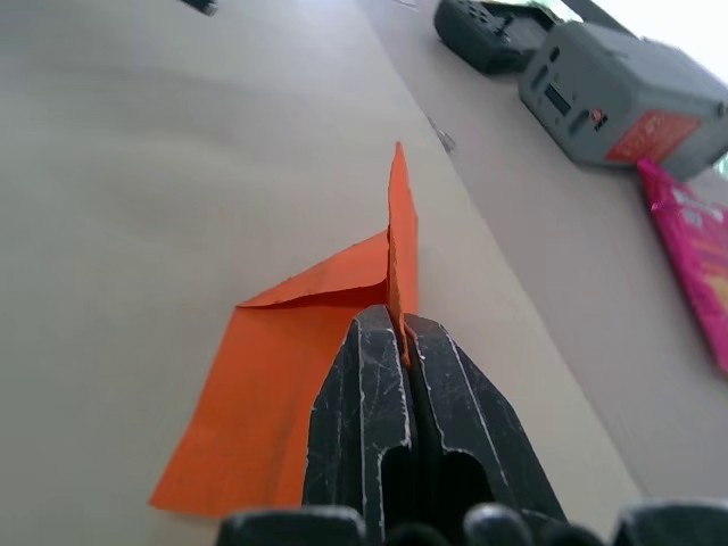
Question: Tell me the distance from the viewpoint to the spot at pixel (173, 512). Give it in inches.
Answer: 5.2

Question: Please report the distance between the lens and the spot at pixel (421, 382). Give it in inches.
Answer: 2.7

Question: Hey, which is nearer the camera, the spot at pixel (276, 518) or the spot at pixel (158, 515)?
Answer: spot at pixel (276, 518)

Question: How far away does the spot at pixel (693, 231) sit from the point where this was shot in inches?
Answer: 14.7

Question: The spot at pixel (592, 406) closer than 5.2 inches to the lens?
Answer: no

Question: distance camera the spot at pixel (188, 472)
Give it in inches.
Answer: 5.4

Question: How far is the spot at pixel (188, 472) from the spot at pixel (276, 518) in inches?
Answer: 4.3

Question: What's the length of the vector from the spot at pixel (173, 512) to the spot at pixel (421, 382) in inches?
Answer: 4.2

